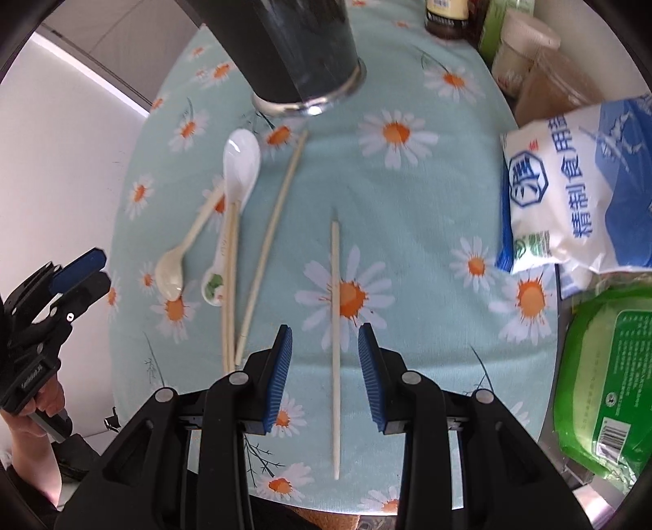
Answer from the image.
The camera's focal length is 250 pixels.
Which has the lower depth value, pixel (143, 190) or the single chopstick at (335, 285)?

Going with the single chopstick at (335, 285).

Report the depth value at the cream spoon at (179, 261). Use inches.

8 in, roughly.

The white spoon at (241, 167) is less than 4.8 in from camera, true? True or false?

False

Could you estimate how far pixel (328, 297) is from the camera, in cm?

Roughly 17 cm.

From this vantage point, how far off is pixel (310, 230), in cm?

Roughly 18 cm.

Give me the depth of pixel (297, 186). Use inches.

Roughly 7 in from the viewpoint.

